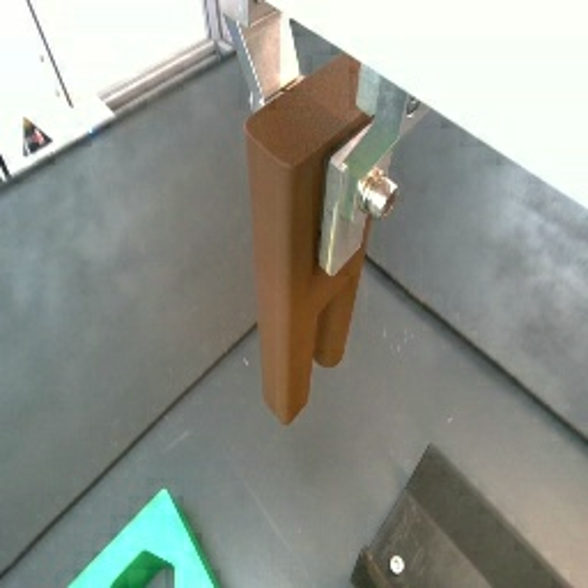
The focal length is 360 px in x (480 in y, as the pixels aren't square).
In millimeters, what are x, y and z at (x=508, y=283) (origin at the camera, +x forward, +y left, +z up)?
(374, -232, 10)

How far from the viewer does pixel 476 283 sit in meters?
0.391

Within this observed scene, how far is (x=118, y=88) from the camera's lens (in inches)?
30.39

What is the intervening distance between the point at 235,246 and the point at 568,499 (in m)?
0.369

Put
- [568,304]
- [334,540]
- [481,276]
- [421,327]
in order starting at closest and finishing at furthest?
[334,540], [568,304], [481,276], [421,327]

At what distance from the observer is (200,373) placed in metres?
0.391

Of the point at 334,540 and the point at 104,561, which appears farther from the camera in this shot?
the point at 334,540

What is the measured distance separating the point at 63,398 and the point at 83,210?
5.25 inches

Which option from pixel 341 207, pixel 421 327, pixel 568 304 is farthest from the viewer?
pixel 421 327

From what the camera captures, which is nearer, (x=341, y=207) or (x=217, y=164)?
(x=341, y=207)

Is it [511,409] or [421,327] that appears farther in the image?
[421,327]

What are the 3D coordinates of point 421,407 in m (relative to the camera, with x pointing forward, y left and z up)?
(0.369, -0.138, -0.086)

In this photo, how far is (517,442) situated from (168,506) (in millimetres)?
325

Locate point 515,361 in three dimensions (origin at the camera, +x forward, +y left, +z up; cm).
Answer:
(36.8, -23.6, -5.1)

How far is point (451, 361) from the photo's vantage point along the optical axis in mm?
393

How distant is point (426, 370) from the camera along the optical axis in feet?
1.277

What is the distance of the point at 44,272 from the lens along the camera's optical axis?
1.060ft

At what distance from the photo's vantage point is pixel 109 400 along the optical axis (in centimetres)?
34.8

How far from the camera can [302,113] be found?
0.124 m

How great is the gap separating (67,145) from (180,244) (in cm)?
12.4

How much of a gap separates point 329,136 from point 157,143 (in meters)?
0.302

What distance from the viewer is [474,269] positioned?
393mm

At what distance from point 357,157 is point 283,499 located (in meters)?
0.280
